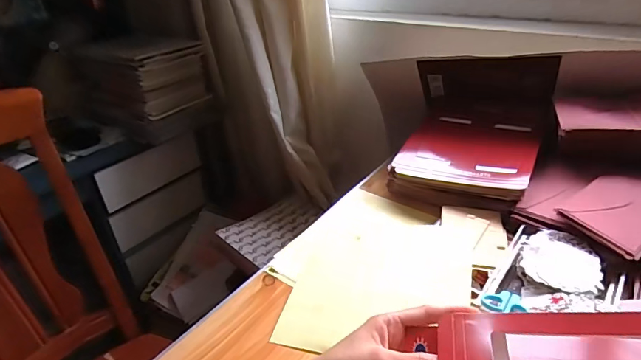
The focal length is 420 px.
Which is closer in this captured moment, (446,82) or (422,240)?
(422,240)

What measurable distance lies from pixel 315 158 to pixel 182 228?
0.507 meters

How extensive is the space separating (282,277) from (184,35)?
84.6 cm

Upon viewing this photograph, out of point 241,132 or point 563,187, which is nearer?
point 563,187

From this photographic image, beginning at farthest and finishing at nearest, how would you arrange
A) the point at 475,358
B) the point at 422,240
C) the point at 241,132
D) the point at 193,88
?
the point at 241,132 → the point at 193,88 → the point at 422,240 → the point at 475,358

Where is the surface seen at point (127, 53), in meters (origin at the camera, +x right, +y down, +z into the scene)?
(-0.505, -0.331, 1.099)

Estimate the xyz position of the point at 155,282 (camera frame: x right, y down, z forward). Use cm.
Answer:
(-46.4, 28.7, 118.2)

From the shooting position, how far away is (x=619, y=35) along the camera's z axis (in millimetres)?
696

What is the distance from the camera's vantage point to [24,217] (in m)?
0.744

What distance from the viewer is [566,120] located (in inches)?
24.95

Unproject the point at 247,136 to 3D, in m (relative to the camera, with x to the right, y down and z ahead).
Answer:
(-0.227, -0.136, 1.300)

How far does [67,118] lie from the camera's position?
1.044m

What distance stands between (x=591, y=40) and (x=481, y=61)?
17.2 centimetres

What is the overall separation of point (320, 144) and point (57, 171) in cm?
57.8

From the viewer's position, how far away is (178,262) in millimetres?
1212

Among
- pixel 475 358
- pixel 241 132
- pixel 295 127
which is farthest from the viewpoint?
pixel 241 132

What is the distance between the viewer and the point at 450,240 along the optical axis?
1.867 feet

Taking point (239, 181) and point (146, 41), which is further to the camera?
point (239, 181)

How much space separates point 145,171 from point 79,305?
0.397 meters

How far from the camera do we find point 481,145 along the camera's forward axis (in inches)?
27.32

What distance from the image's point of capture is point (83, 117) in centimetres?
105.6

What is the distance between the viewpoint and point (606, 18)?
731mm

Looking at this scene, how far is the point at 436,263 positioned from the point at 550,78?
1.308ft
